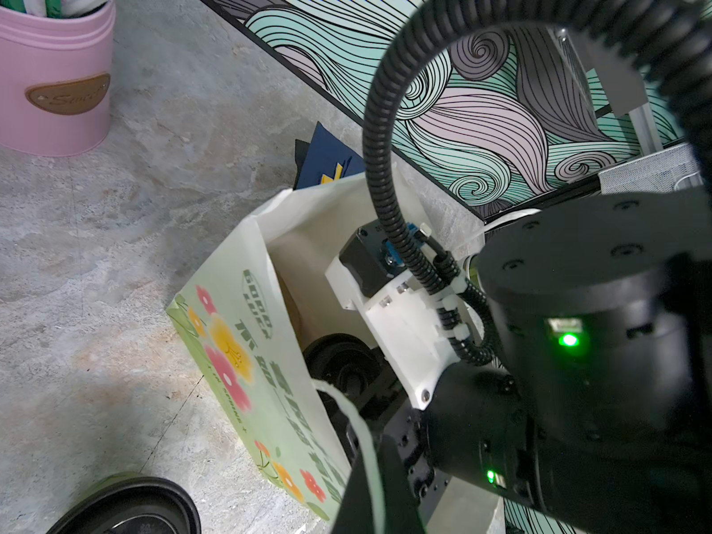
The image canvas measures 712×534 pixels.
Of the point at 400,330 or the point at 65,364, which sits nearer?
the point at 400,330

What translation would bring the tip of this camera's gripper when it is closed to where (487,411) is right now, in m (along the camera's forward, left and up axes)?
(0.047, -0.059, -0.012)

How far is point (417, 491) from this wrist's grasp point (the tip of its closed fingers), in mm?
90

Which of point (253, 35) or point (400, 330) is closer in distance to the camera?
point (400, 330)

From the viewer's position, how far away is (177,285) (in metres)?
0.34

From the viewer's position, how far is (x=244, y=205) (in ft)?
1.35

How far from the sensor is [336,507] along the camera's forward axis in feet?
0.69

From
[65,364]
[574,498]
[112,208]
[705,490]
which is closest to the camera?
[705,490]

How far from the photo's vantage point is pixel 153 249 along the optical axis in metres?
0.34

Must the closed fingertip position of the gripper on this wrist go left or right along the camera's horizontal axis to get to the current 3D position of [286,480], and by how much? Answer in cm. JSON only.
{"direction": "left", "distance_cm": 6.7}

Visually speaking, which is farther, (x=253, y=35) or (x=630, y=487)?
(x=253, y=35)

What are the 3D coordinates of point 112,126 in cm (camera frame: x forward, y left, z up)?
(34.3, 26.1, 14.2)

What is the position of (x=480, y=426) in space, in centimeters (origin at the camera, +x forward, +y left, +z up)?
(13.9, -6.1, -7.2)

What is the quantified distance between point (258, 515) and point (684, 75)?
0.43m

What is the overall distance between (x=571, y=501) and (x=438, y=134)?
2.215ft

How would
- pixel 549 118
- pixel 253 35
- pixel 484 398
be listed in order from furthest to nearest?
pixel 549 118 → pixel 253 35 → pixel 484 398

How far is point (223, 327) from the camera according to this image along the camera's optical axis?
0.22 metres

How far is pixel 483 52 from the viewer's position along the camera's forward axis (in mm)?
508

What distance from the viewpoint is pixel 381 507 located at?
2.48 inches

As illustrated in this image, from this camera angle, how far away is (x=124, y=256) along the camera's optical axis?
0.32m

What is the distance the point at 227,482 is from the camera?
322mm

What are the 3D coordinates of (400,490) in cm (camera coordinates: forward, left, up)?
(6.8, -1.1, -4.8)

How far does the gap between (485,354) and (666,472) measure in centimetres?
7.7

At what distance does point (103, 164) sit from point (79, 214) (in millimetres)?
56

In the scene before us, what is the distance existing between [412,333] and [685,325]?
0.362 ft

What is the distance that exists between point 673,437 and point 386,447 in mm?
82

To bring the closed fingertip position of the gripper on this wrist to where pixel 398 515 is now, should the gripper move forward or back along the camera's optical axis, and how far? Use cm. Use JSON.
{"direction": "back", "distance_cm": 3.2}
